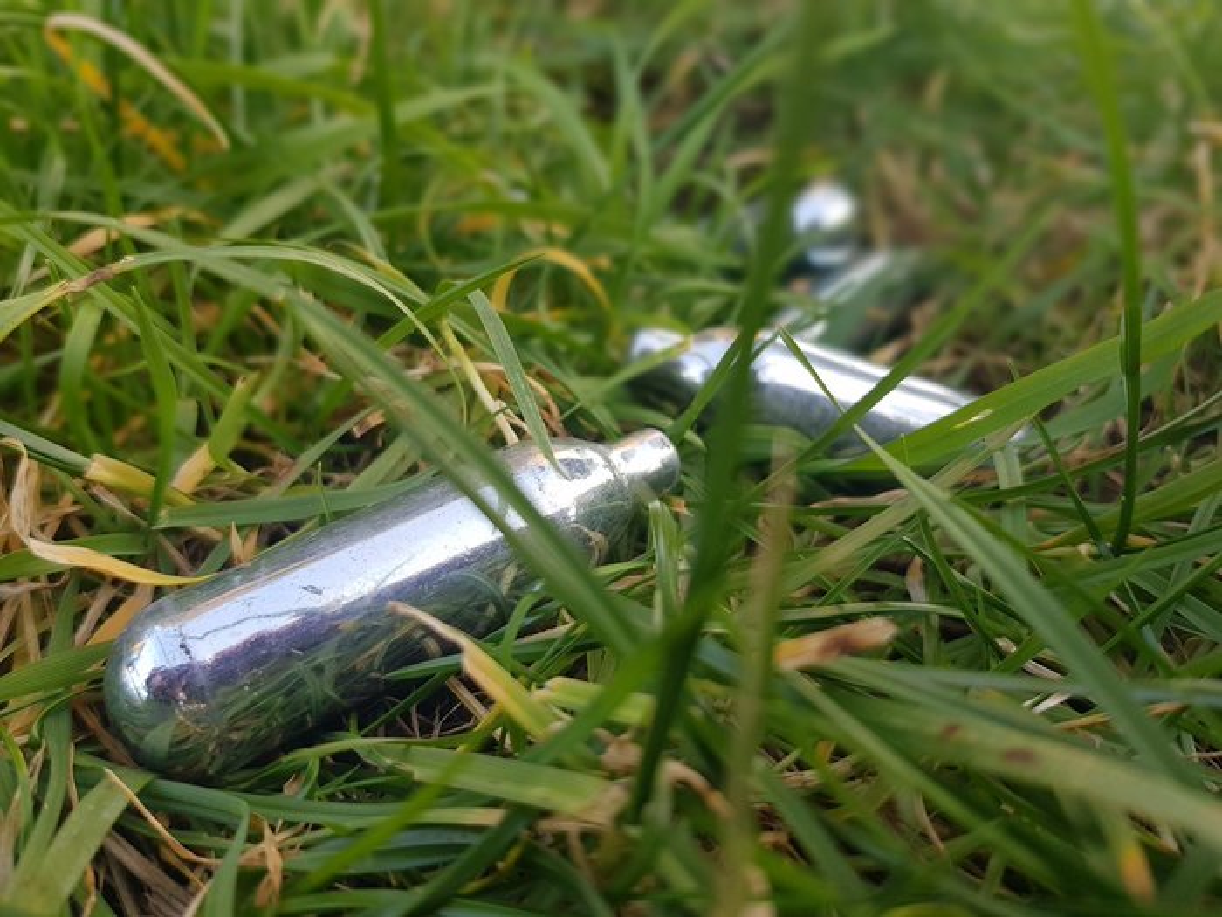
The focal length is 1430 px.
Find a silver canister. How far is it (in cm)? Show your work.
Location: (341, 613)
Edge pixels: (116, 723), (671, 446)
Size in pixels = √((671 - 116)² + (723 - 446)²) = 620 px
True size ≈ 6.0 cm
Depth = focal length · true size / size in pixels = 1430 · 6.0 / 620 = 13.8 cm
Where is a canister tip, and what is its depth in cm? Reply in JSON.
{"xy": [648, 460], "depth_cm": 15.7}
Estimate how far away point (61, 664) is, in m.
0.14
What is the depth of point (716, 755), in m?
0.12
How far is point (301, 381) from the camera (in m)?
0.18
